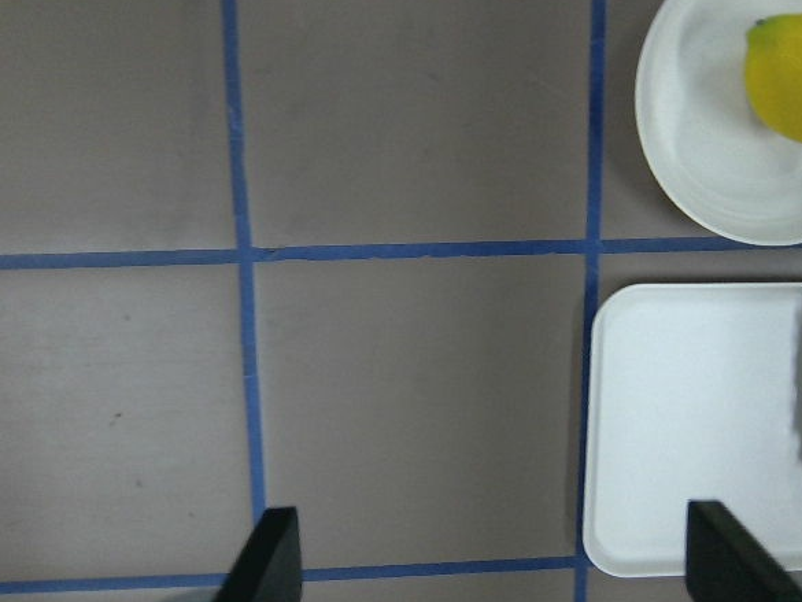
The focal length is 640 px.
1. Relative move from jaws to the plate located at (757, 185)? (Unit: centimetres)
right: 20.6, then up: 9.7, then forward: 29.5
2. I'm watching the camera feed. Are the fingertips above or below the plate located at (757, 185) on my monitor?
below
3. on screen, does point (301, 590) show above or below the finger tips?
below
